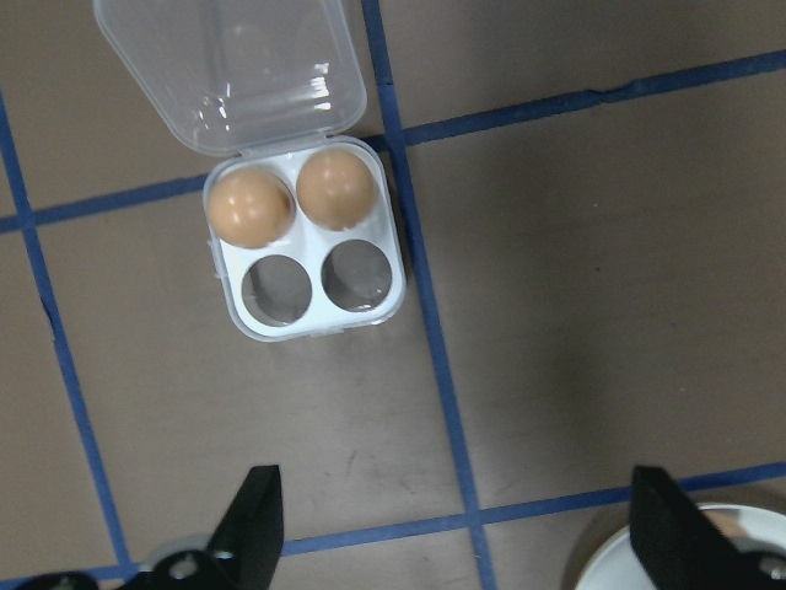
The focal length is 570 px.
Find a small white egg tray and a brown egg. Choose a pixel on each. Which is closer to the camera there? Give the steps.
Small white egg tray: pixel (307, 242), depth: about 31.3 cm
Brown egg: pixel (337, 187), depth: about 27.9 cm
Depths: 27.9 < 31.3
Closer to the camera: brown egg
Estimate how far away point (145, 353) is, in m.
0.359
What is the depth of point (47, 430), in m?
0.371
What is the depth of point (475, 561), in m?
0.363
